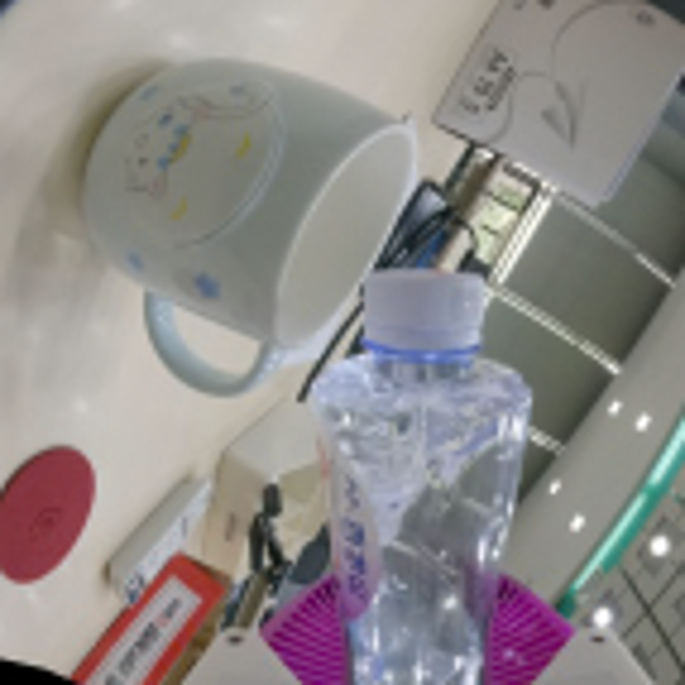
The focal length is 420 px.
Question: Locate the white mug with one point.
Answer: (241, 203)

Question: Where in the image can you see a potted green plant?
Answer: no potted green plant in this image

Question: How far off is the point at (572, 572) from whoever took this picture? Round it.
Answer: roughly 10 feet

